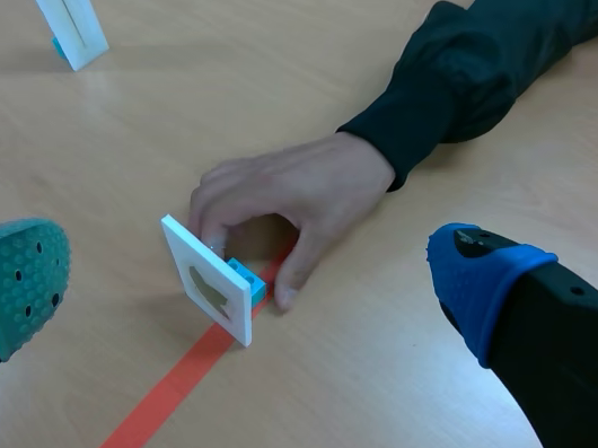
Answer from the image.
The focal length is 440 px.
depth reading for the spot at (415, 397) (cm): 28.4
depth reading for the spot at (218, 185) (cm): 30.4
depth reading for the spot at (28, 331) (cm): 9.5
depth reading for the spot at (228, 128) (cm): 40.5
